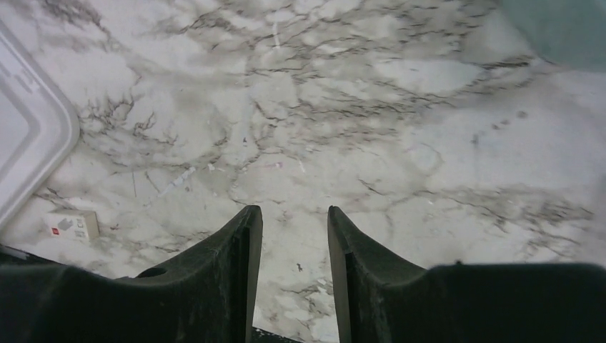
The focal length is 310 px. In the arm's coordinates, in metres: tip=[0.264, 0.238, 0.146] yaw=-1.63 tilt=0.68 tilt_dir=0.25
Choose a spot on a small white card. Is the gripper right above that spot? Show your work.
Small white card: pixel (71, 224)
Going straight down, the gripper lands at: (335, 161)
Offset right in the picture ~ -0.296 m
Offset up in the picture ~ -0.080 m
Picture right, in the arm's axes = (cos(yaw), sin(yaw)) = (cos(-1.63), sin(-1.63)) = (-0.059, -0.998)
Picture up, in the arm's axes = (-sin(yaw), cos(yaw)) = (0.998, -0.059)
Move = offset right * picture right + offset up * picture up = -0.296 * (-0.059, -0.998) + (-0.080) * (0.998, -0.059) = (-0.062, 0.300) m
Target = tip + move = (0.264, 0.238) + (-0.062, 0.300) = (0.202, 0.538) m
Length of the move = sqrt((-0.062)**2 + 0.300**2) = 0.306 m
Lined up (within 0.02 m)? 0.306 >= 0.02, so no
